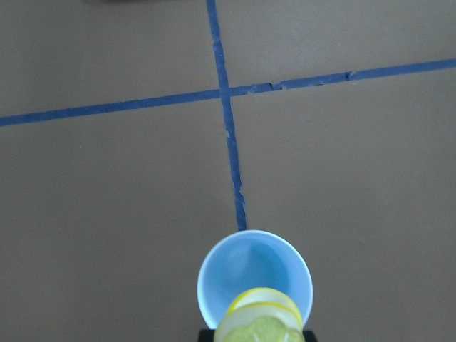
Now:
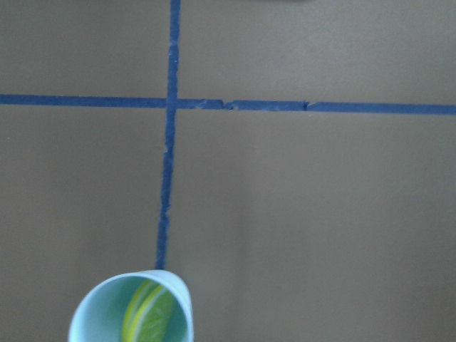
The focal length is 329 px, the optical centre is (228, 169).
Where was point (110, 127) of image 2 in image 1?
[173, 122]
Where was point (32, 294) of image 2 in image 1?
[126, 288]
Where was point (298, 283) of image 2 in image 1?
[375, 236]
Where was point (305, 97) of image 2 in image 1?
[346, 69]
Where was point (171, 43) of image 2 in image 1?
[214, 40]
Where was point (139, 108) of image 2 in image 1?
[196, 102]
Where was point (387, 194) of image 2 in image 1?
[438, 142]
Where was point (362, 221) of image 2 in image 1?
[421, 170]
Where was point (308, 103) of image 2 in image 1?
[349, 73]
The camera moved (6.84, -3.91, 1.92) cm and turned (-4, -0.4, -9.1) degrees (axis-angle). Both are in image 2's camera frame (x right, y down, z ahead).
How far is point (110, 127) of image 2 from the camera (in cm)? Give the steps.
Match in image 1: (173, 122)
Lens distortion: small
With the camera's turn undone = (173, 122) rotated by (4, 0.4, 9.1) degrees = (185, 90)
Parallax in x = 185 − 110 = 75 px
Pixels from centre = 185 − 228 = -43 px
Depth = (focal length × move right − pixels from centre × move ahead) ÷ parallax = (329 × 6.84 − (-43) × 1.92) ÷ 75 = (2250.36 − (-82.56)) ÷ 75 = 2332.92 ÷ 75 = 31.1 cm
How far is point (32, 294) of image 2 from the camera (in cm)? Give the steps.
Match in image 1: (126, 288)
Lens distortion: small
With the camera's turn undone = (126, 288) rotated by (4, 0.4, 9.1) degrees = (115, 246)
Parallax in x = 115 − 32 = 83 px
Pixels from centre = 115 − 228 = -113 px
Depth = (focal length × move right − pixels from centre × move ahead) ÷ parallax = (329 × 6.84 − (-113) × 1.92) ÷ 83 = (2250.36 − (-216.96)) ÷ 83 = 2467.32 ÷ 83 = 29.7 cm
